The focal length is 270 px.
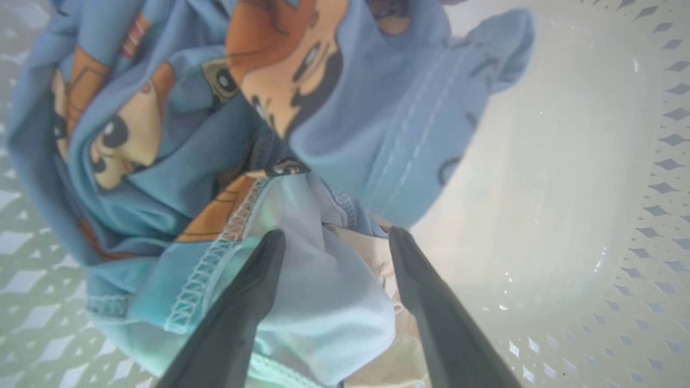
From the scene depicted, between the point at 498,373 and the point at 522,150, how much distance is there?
12.5 cm

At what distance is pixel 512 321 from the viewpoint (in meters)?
0.158

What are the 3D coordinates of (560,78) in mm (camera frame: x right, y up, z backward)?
(110, 56, -130)

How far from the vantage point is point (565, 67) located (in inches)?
5.03

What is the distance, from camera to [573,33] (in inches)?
4.72

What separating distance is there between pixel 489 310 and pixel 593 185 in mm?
94

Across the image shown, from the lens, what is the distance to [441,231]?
0.156 meters

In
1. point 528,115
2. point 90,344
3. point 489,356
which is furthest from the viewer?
point 528,115

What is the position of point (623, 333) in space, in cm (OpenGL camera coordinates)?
(14.2, -7.4, -12.5)

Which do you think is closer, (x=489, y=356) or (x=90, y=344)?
(x=489, y=356)

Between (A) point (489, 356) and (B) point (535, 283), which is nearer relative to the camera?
(A) point (489, 356)

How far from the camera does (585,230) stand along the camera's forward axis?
0.483ft

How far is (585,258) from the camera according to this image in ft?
0.486

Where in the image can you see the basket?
(663, 162)

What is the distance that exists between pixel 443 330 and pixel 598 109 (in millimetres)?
147

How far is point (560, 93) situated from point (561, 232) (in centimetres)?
7.9

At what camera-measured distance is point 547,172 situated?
5.63 inches

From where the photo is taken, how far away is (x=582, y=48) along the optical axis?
122 millimetres
